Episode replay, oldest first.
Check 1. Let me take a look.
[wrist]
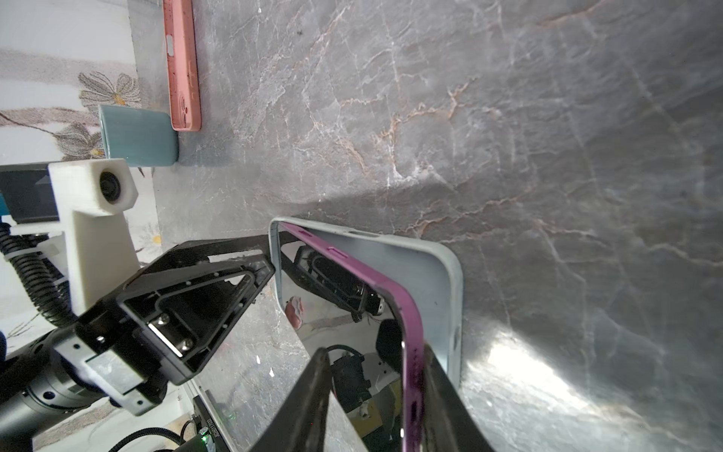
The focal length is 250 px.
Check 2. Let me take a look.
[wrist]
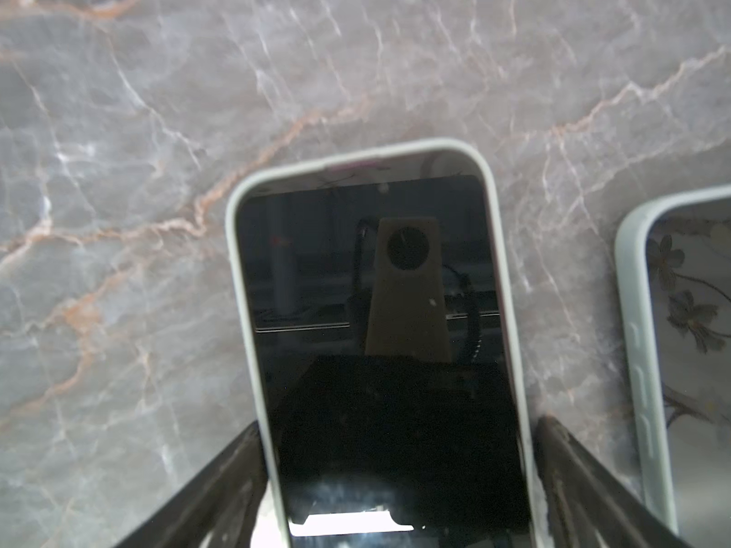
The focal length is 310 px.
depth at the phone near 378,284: 8.9 centimeters
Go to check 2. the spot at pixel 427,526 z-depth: 8.9 centimeters
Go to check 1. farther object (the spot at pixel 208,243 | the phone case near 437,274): The spot at pixel 208,243
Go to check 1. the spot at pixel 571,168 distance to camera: 8.3 centimeters
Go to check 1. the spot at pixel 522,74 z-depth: 8.8 centimeters
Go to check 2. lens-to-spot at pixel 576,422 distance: 9.4 centimeters
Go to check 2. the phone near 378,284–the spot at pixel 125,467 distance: 10.0 centimeters
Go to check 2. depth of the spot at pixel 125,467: 11.2 centimeters
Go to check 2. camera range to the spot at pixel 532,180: 9.1 centimeters
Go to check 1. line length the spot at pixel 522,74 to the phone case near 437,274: 7.9 centimeters
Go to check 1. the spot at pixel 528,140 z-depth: 8.9 centimeters
